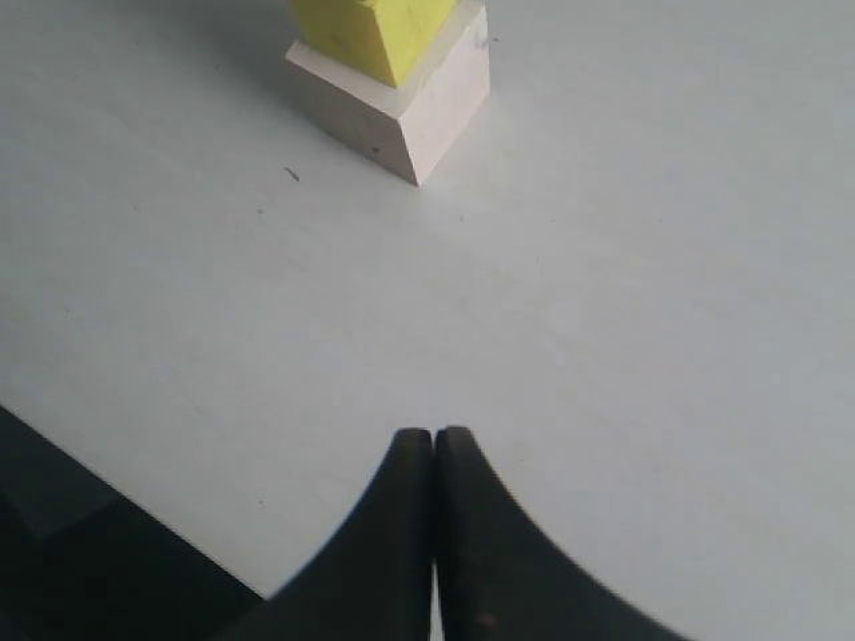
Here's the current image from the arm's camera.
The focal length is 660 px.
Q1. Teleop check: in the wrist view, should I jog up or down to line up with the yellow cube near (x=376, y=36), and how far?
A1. Up 79 mm.

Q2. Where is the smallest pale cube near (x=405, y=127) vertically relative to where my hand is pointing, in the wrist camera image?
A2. Up 35 mm.

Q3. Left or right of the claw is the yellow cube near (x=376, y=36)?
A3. Left.

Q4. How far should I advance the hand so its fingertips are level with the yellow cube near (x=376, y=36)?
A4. 228 mm.

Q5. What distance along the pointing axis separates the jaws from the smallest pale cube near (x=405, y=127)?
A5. 257 mm.

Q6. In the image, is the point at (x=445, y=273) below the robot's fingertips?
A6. No.

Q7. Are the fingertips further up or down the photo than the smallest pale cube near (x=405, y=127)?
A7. Down.

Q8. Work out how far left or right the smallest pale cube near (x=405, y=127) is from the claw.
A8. Left 9 mm.

